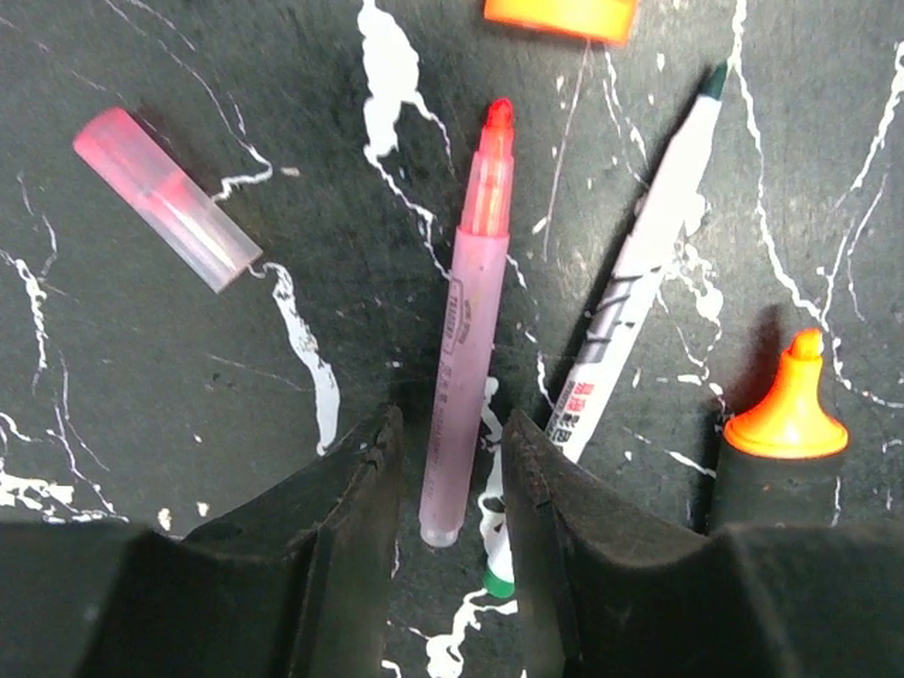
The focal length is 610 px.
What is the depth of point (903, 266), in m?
0.133
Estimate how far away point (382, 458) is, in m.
0.111
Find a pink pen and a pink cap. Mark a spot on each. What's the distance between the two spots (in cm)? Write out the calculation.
Pink pen: at (480, 243), depth ≈ 12.3 cm
Pink cap: at (119, 149), depth ≈ 11.8 cm
Offset across the image ≈ 7.3 cm
Depth offset = 12.3 − 11.8 = 0.5 cm
Distance = √(offset across the image² + depth offset²) = √(7.3² + 0.5²) = 7.3 cm
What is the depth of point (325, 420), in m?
0.152
